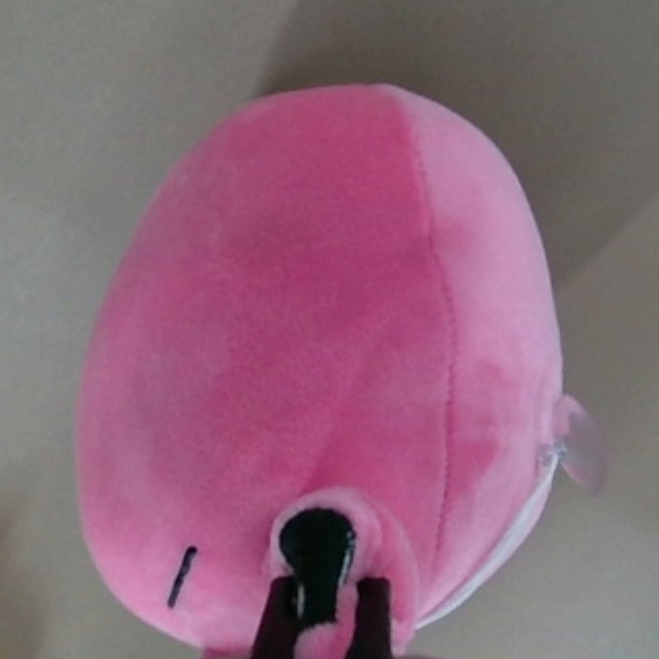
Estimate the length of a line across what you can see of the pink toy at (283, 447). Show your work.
True size ≈ 14.2 cm
Edge pixels: (162, 629), (490, 142)
Apparent size = sqrt((490 - 162)^2 + (629 - 142)^2) = 587 px
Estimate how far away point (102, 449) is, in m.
0.19
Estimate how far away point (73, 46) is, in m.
0.28
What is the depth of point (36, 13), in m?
0.28
